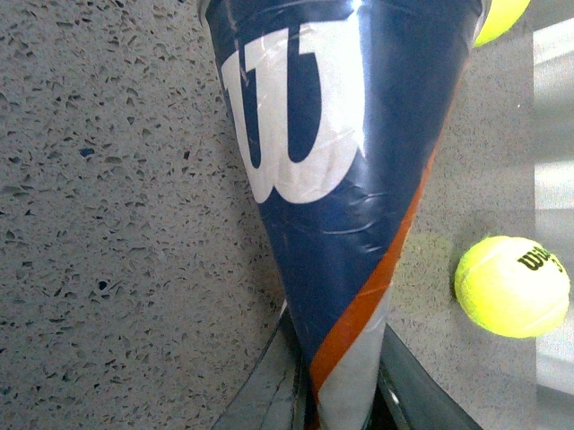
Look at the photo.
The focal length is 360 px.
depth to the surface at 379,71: 5.7 centimetres
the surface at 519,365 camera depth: 33.3 centimetres
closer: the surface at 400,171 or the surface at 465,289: the surface at 400,171
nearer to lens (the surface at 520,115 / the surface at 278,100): the surface at 278,100
